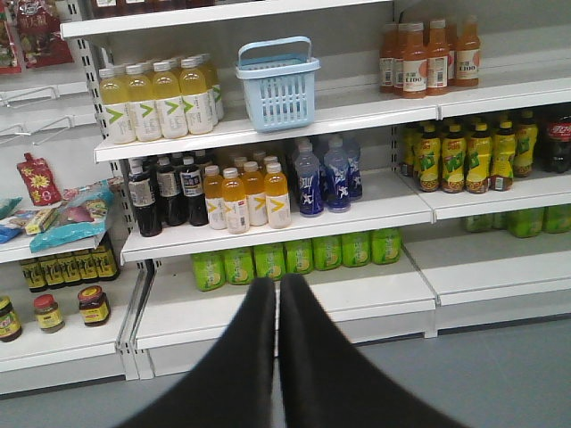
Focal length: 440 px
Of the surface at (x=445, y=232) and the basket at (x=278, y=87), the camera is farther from the surface at (x=445, y=232).
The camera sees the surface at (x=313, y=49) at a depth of 1.4 meters.
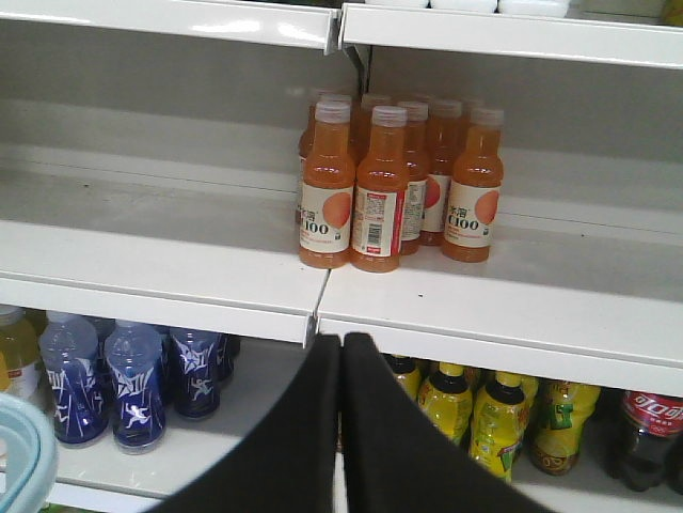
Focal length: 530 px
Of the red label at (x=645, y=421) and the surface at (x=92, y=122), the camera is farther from the surface at (x=92, y=122).
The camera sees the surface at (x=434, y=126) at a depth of 0.7 meters.
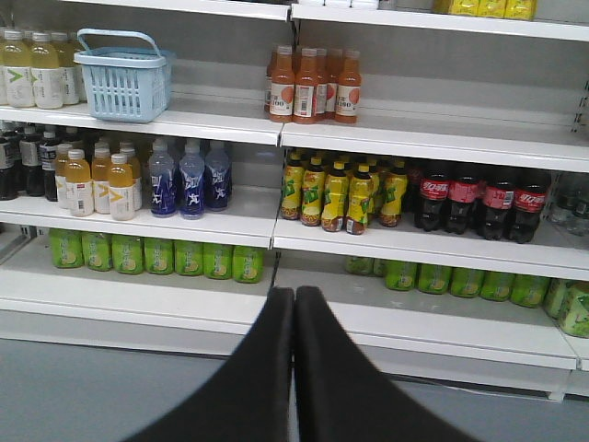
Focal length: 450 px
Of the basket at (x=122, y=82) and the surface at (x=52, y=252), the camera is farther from the surface at (x=52, y=252).
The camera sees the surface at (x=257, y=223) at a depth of 1.4 meters.
